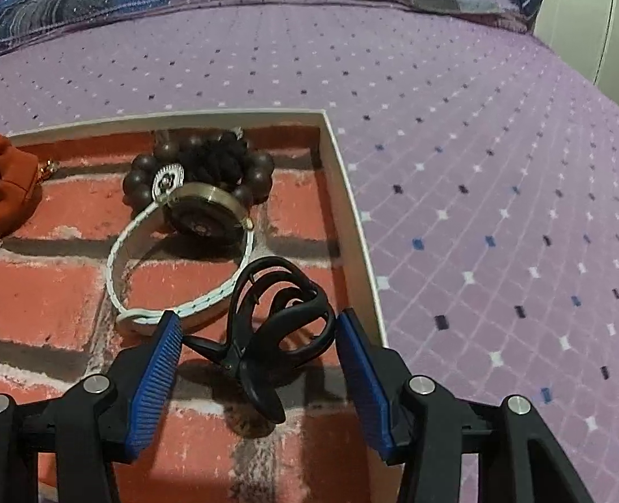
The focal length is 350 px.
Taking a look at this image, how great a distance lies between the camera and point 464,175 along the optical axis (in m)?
0.249

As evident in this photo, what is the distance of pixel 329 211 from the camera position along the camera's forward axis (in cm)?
21.1

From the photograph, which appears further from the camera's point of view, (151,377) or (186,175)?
(186,175)

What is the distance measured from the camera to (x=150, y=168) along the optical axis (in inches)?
7.95

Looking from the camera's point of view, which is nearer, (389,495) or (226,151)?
(389,495)

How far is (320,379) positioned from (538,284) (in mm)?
147

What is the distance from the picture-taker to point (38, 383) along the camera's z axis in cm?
11.8

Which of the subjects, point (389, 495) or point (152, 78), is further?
point (152, 78)

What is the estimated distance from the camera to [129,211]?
19.8cm

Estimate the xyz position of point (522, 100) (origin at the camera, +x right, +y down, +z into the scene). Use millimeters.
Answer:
(295, -191, 376)

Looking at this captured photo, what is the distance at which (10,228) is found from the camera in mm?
173

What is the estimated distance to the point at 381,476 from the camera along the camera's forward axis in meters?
0.105

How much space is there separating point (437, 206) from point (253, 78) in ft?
0.807

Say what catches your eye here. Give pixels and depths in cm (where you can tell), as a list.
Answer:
- shallow tray [355, 236]: 15.9 cm
- white-strapped watch [193, 233]: 17.5 cm
- dark bead bracelet [199, 171]
- purple bedspread [510, 154]: 27.8 cm

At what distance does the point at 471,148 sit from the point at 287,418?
0.864 feet

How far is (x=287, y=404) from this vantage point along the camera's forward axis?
0.439 feet

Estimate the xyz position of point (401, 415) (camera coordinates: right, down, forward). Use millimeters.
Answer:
(23, 38, 75)

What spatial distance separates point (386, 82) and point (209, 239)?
0.978 ft
